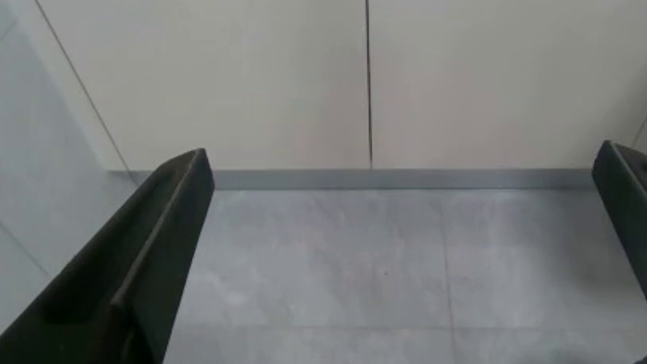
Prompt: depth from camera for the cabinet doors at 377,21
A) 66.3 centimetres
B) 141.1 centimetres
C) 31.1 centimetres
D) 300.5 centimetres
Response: A)

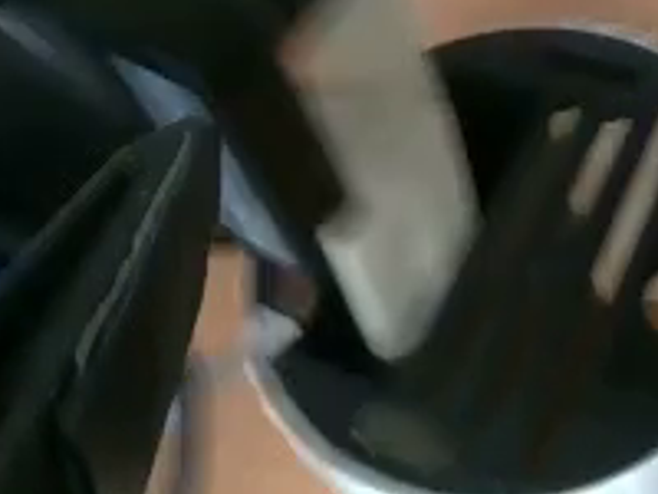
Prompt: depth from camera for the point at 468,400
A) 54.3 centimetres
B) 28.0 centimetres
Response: B)

